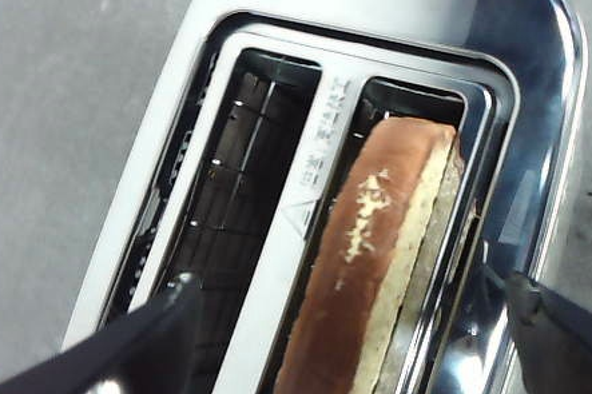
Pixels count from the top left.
pre-approach fingertip alignment for the dark brown crust located at column 365, row 298: 0.003 m to the right, then 0.007 m down
forward TCP travel left to the dark brown crust located at column 365, row 298: 0.010 m
